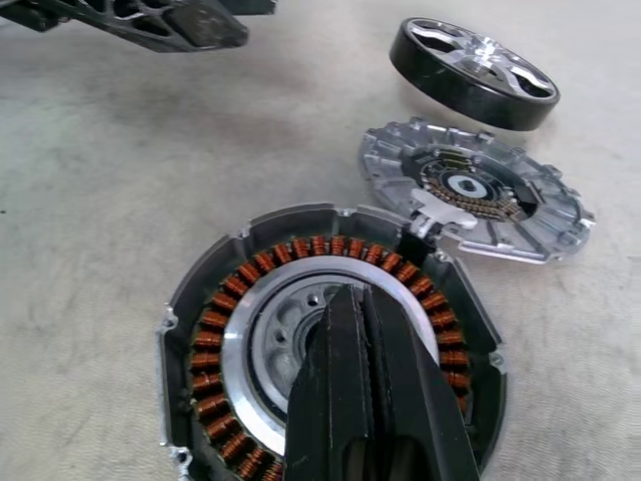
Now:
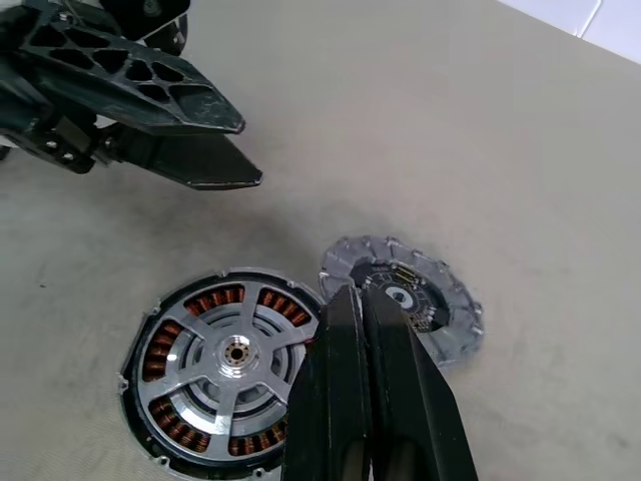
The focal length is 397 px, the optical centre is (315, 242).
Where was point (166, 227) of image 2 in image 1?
[156, 137]
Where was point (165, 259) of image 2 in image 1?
[156, 172]
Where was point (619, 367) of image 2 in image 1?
out of view
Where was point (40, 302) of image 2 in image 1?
[0, 234]
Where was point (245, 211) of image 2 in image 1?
[254, 111]
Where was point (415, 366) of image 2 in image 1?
on the gripper
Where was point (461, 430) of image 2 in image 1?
on the gripper
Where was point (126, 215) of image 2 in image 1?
[105, 127]
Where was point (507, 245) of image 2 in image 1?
[597, 124]
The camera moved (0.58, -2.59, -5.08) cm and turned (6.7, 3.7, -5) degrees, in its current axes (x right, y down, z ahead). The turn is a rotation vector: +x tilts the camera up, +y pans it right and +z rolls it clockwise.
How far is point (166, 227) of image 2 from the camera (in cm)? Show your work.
Match in image 1: (156, 137)
Lens distortion: small
Corrected for the turn = (156, 137) rotated by (-6.7, -3.7, 5) degrees = (138, 169)
Parallax in y = 169 − 227 = -58 px
Pixels from centre = 169 − 242 = -73 px
Depth = (focal length × move down − pixels from centre × move ahead) / parallax = (397 × (-2.59) − (-73) × (-5.08)) / (-58) = (-1028.23 − 370.84) / (-58) = -1399.07 / (-58) = 24.1 cm
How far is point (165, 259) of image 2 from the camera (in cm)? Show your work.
Match in image 1: (156, 172)
Lens distortion: small
Corrected for the turn = (156, 172) rotated by (-6.7, -3.7, 5) degrees = (133, 203)
Parallax in y = 203 − 259 = -56 px
Pixels from centre = 203 − 242 = -39 px
Depth = (focal length × move down − pixels from centre × move ahead) / parallax = (397 × (-2.59) − (-39) × (-5.08)) / (-56) = (-1028.23 − 198.12) / (-56) = -1226.35 / (-56) = 21.9 cm
